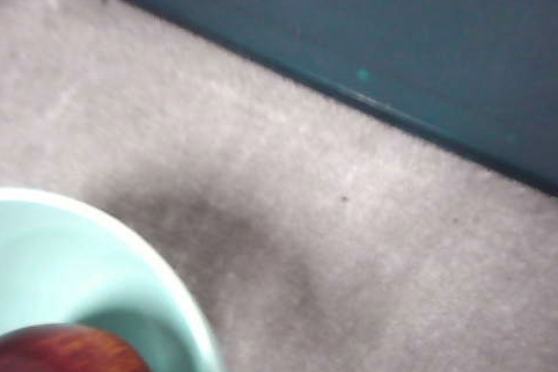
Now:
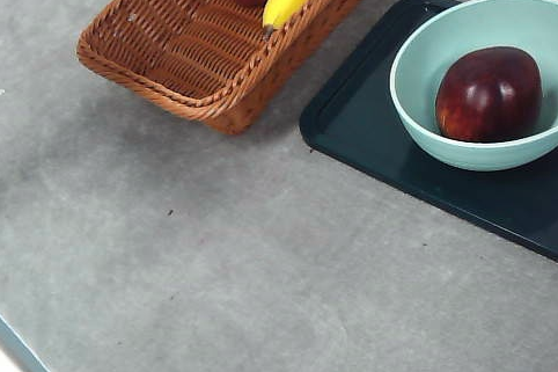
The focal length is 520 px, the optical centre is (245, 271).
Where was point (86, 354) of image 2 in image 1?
out of view
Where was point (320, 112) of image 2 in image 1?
out of view
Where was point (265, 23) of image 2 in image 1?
out of view
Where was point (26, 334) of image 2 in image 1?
out of view
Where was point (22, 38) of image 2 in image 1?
out of view
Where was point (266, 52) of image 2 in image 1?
out of view
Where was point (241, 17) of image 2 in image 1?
out of view
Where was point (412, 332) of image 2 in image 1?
out of view
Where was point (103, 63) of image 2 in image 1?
out of view
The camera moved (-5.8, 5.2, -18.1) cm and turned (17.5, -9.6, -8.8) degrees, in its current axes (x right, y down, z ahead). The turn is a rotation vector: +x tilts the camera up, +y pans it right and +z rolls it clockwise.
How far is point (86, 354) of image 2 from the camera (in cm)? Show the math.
In image 1: out of view, so can't triangulate
Estimated depth: about 38.7 cm
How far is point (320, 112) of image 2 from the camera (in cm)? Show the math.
In image 1: out of view, so can't triangulate
Estimated depth: about 41.1 cm
